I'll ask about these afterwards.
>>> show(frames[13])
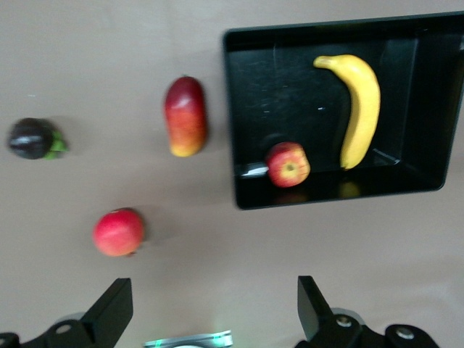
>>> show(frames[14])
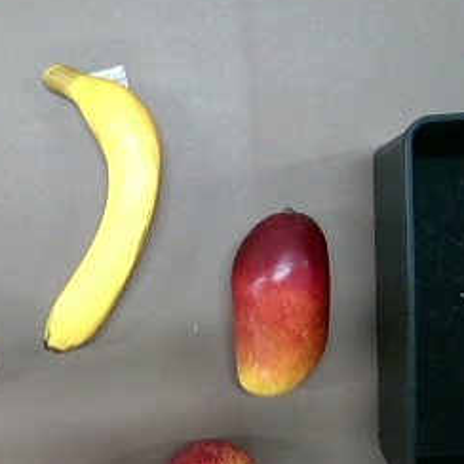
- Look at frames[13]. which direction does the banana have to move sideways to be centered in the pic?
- left
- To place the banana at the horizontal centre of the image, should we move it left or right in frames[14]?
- right
